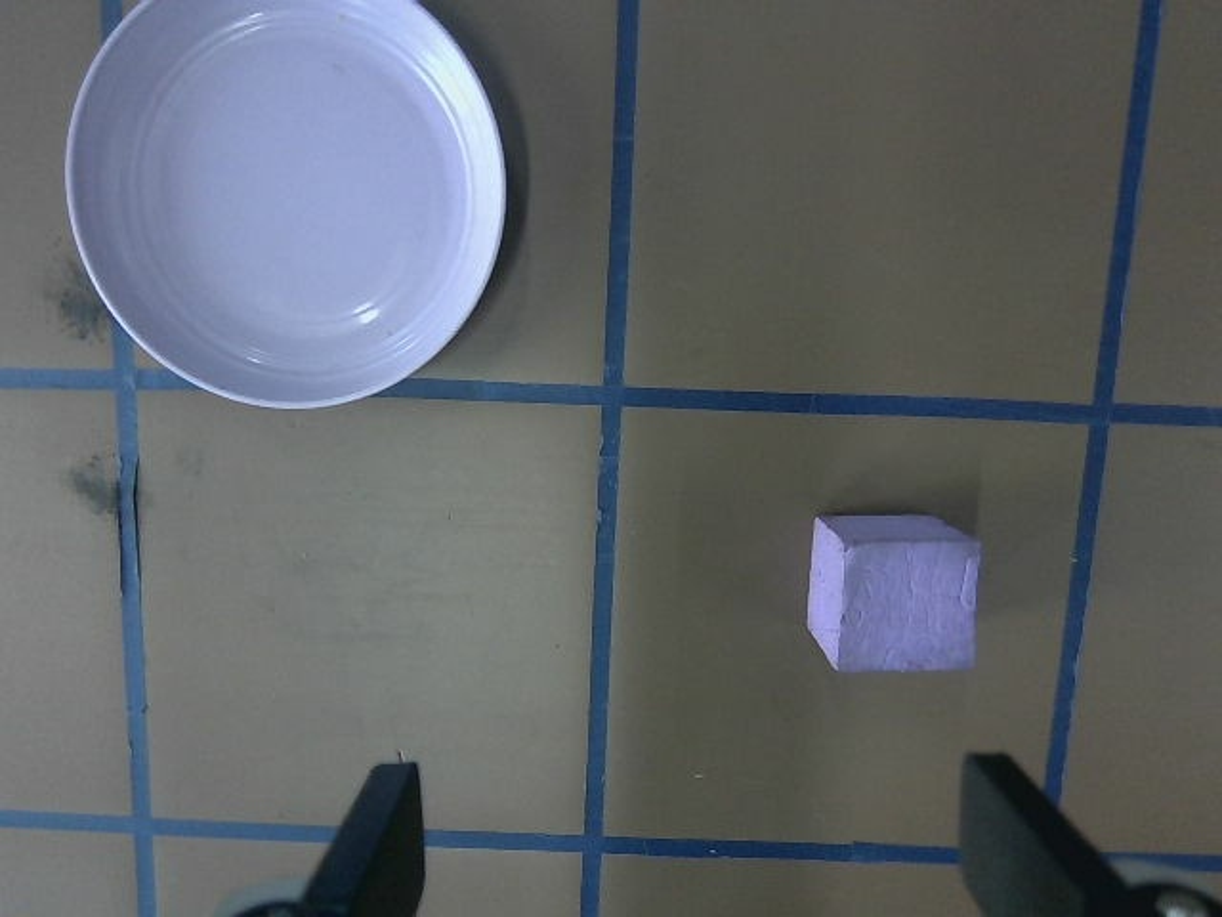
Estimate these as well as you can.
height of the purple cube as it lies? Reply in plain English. It stands 6.0cm high.
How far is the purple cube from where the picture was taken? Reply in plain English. I'd say 38.8cm.
